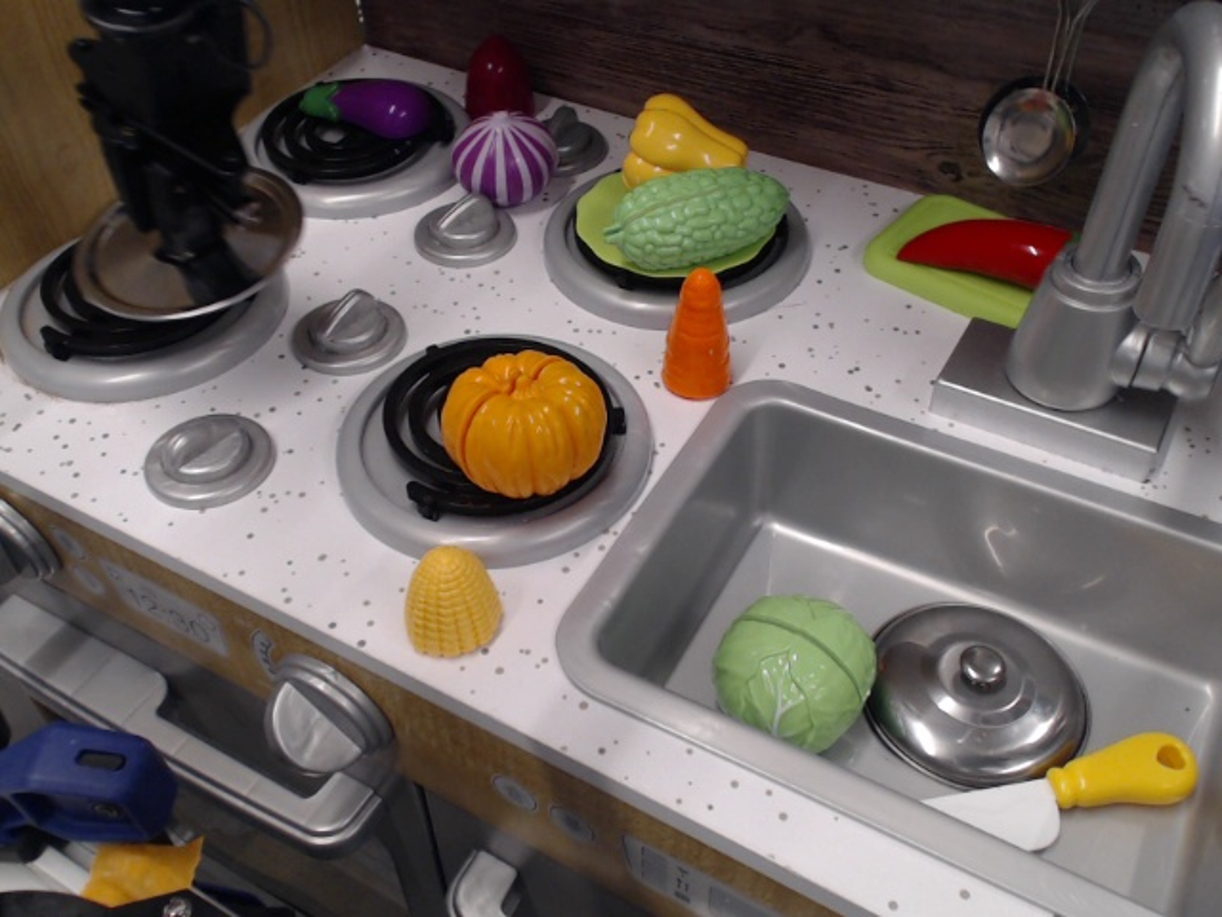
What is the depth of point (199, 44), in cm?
42.8
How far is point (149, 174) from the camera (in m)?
0.482
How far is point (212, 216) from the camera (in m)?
0.481
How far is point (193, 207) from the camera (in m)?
0.457
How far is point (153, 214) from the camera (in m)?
0.497
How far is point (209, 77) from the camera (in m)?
0.440
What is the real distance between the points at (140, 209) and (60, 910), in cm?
31.7
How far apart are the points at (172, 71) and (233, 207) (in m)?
0.052
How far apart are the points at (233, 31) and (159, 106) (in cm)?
4.0
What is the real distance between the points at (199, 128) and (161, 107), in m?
0.015
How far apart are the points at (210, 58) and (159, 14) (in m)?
0.032
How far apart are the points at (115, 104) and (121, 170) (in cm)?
3.3
